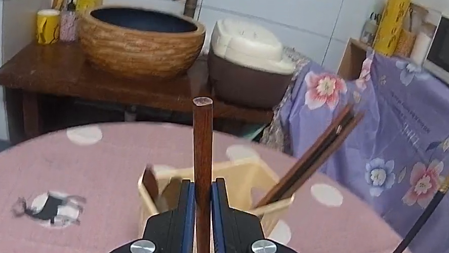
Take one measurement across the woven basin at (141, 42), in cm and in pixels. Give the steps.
Actual span: about 35.2 cm
Edges: (77, 36), (201, 51)
Span in pixels = sqrt((201 - 77)^2 + (51 - 36)^2) = 125 px
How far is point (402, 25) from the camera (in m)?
1.024
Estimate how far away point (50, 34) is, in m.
0.937
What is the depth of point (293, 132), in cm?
83.5
